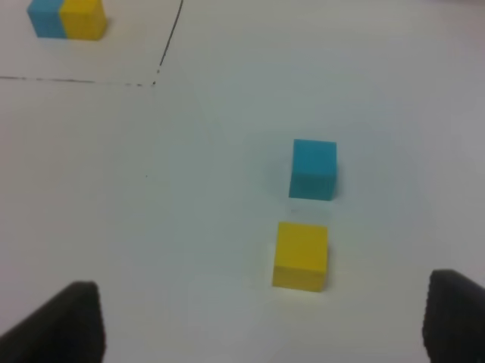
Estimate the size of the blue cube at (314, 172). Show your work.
Physical size ≈ 5.4 cm
Edges: (312, 199), (317, 140)
Apparent size = sqrt((317 - 312)^2 + (199 - 140)^2) = 59 px
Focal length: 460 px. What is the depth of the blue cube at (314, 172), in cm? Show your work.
Depth = focal length * physical size / apparent size = 460 * 5.4 / 59 = 42.1 cm
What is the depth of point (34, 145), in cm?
47.0
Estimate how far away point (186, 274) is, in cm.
37.9
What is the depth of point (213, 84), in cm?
53.1
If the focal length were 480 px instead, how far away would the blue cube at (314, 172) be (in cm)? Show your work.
Depth = focal length * physical size / apparent size = 480 * 5.4 / 59 = 43.9 cm
